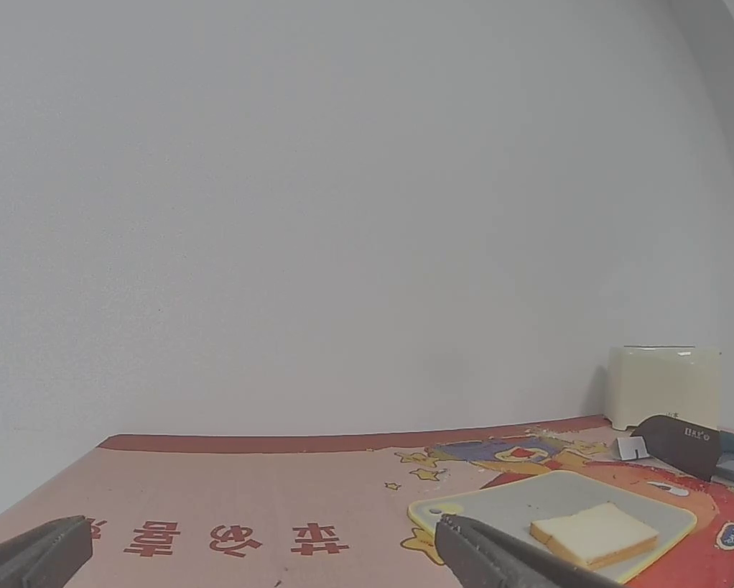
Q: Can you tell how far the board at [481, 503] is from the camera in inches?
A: 14.6 inches
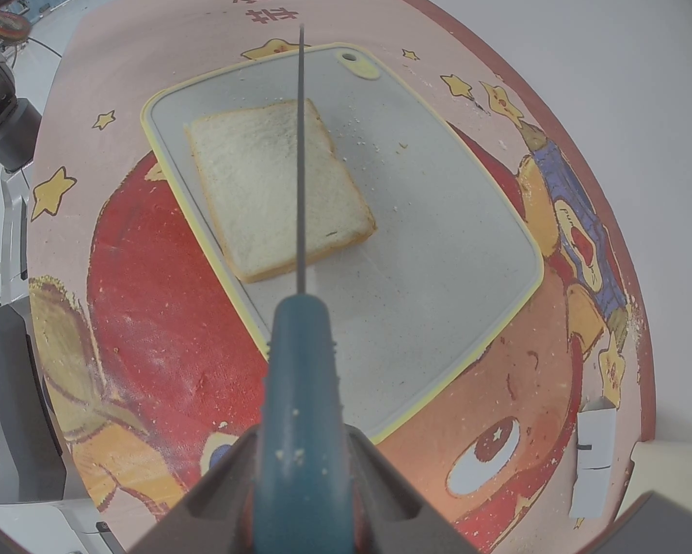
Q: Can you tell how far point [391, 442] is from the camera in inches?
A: 4.3 inches
